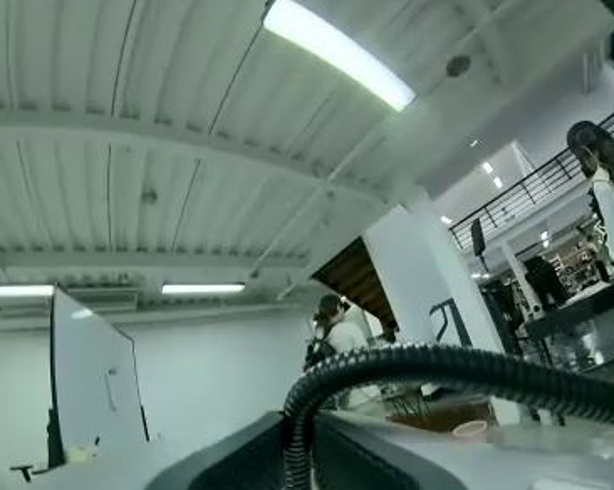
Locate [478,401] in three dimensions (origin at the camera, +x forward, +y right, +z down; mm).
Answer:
(1882, 1691, 1431)

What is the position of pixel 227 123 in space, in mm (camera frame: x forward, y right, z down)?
(1846, -592, -946)

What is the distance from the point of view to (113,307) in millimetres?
2838

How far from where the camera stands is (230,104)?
1732 mm

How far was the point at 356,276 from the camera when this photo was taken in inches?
168.94

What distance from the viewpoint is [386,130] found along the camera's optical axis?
7.749 feet

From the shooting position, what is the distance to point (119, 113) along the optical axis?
1.427m

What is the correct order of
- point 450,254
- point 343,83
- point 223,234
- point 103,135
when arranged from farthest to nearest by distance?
point 223,234 > point 450,254 > point 343,83 > point 103,135

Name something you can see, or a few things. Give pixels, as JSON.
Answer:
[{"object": "black ribbed hose", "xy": [487, 371]}]

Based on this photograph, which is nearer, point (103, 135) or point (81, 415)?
point (81, 415)

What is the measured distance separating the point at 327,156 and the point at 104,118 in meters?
1.898

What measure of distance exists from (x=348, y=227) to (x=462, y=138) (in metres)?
1.712

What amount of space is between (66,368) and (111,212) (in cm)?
175.8

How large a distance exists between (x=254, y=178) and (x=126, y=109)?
1.257 metres

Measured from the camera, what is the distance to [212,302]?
13.849 ft

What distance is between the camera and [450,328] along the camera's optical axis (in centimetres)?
266.8

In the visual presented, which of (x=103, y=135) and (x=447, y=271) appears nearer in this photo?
(x=103, y=135)

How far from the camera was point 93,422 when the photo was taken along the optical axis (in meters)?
0.800
